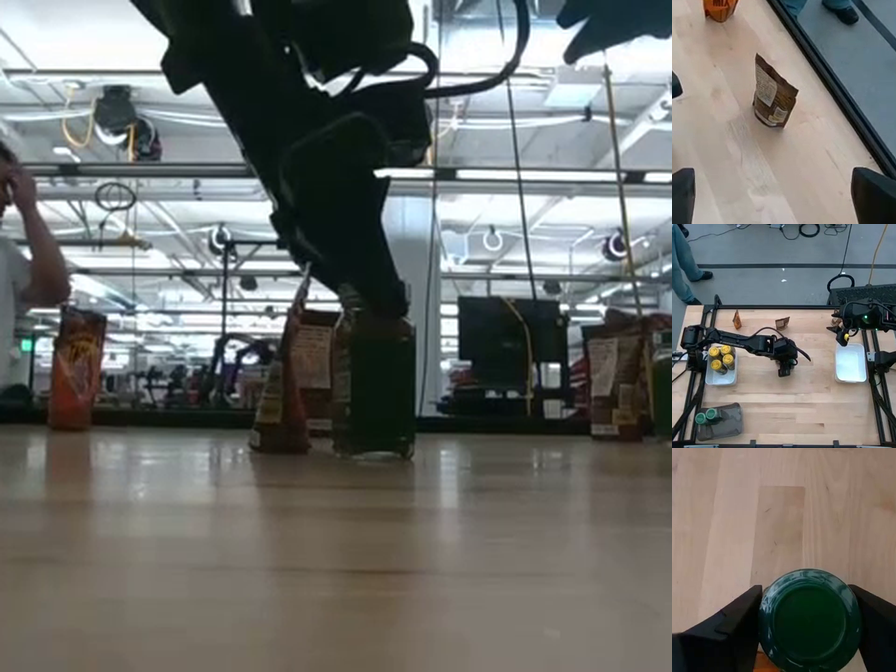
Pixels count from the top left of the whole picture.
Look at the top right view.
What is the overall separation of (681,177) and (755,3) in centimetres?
62.2

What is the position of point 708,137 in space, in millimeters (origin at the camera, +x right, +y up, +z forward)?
(-117, -39, 471)

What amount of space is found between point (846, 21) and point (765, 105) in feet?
5.418

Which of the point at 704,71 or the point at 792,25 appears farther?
the point at 792,25

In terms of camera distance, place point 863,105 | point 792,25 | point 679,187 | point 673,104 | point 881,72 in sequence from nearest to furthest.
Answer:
1. point 679,187
2. point 673,104
3. point 792,25
4. point 863,105
5. point 881,72

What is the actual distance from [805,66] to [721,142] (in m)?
0.220

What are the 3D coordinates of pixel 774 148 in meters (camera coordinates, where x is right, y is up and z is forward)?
(-0.017, -0.057, 0.481)

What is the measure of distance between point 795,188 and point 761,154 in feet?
0.234

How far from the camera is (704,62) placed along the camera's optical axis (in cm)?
55.0

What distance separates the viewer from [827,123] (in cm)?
52.5

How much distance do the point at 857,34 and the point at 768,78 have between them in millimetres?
1641

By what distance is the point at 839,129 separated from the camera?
52.3cm

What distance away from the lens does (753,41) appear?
23.58 inches

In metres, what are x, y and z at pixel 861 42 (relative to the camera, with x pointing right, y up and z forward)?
(0.442, 0.404, 1.917)

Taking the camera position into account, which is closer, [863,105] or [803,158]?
[803,158]

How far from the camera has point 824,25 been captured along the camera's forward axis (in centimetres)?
195.3

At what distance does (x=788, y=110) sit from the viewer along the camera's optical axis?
0.448m

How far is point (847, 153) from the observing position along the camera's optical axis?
50.1 cm

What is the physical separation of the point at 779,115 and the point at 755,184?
0.352 feet

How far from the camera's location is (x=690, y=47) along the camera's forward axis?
56.4 centimetres

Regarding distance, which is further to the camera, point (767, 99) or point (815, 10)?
point (815, 10)

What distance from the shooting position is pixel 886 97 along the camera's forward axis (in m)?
1.715

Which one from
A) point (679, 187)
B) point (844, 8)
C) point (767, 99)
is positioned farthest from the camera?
point (844, 8)
